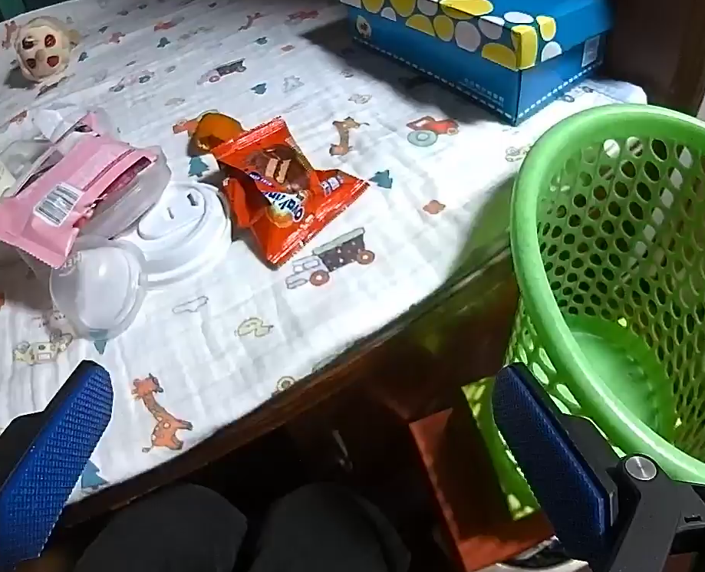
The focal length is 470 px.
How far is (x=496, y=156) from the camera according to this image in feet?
1.09

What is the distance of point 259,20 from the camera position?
1.719ft

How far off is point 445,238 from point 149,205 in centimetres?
20.0

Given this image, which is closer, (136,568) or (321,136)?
(136,568)

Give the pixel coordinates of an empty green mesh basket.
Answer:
(690, 290)

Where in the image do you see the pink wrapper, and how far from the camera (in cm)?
(61, 206), 25.7 cm

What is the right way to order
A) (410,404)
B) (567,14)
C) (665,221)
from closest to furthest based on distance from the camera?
(567,14)
(665,221)
(410,404)

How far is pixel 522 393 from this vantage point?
0.327 ft

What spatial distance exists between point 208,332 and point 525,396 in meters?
0.21

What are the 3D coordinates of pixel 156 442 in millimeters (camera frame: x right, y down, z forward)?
(-100, 85, 224)

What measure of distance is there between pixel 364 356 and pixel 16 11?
799mm

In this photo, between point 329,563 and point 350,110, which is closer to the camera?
point 329,563

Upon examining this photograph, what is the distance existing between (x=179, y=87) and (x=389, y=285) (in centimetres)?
33.2

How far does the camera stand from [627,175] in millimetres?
318

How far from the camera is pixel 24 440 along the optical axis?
72 millimetres

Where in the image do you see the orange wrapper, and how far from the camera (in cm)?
(291, 198), 28.5 cm

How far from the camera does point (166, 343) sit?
0.859ft

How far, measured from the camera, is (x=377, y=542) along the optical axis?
32.4cm

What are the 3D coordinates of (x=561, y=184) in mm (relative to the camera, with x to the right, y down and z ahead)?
(142, -64, 290)

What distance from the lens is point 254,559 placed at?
11.66 inches
